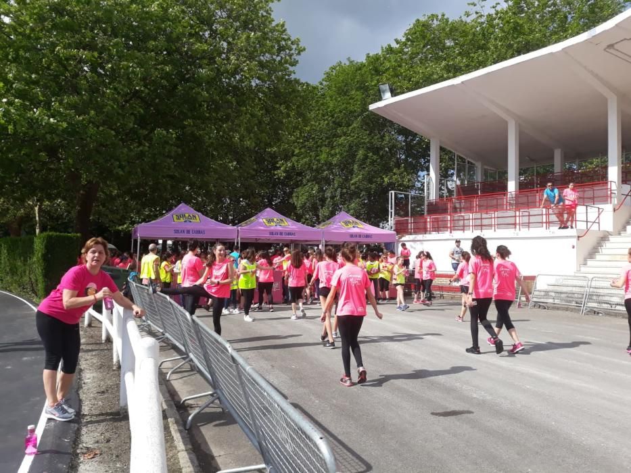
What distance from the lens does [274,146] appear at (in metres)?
27.4

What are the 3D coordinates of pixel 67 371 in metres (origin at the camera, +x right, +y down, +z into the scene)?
(-2.51, 1.37, 5.15)

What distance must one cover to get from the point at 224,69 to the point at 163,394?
1793 cm

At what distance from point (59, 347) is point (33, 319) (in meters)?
8.64

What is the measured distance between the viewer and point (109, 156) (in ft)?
59.9

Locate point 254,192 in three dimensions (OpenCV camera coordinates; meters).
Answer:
(-4.46, -3.20, 37.19)

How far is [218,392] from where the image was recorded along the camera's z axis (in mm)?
5031

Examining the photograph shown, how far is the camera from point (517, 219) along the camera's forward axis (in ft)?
75.3

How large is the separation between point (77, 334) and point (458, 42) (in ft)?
115

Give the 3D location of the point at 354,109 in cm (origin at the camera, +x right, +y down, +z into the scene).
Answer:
(265, -858, 3434)

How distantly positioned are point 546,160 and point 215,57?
23802mm

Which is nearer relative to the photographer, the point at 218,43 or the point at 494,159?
the point at 218,43

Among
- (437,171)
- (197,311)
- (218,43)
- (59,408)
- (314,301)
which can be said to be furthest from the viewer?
(437,171)

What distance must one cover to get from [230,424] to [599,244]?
696 inches

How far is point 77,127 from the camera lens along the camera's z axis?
17.1 meters

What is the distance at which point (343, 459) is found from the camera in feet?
13.7

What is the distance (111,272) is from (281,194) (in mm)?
29023

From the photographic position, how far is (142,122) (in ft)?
69.3

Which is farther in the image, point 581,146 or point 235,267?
point 581,146

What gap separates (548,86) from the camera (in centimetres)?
2186

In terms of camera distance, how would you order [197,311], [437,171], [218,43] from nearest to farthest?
[197,311] < [218,43] < [437,171]

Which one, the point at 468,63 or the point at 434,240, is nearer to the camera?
the point at 434,240

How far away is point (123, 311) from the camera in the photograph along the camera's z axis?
5.61 m
